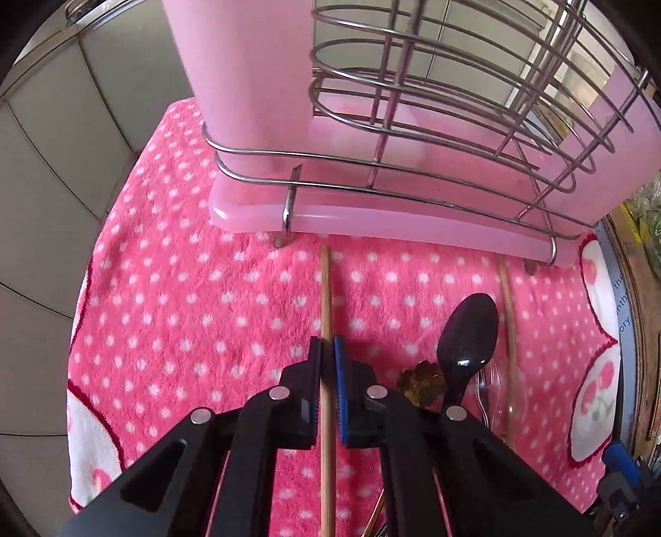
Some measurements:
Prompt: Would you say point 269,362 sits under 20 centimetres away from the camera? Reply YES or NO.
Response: YES

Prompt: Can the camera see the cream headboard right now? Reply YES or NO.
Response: NO

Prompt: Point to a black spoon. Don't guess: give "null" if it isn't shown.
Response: 467,335

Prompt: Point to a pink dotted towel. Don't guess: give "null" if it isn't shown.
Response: 186,313

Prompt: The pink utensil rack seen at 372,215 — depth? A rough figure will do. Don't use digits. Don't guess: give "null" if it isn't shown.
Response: Twelve centimetres

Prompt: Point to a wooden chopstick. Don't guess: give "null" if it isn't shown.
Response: 326,298

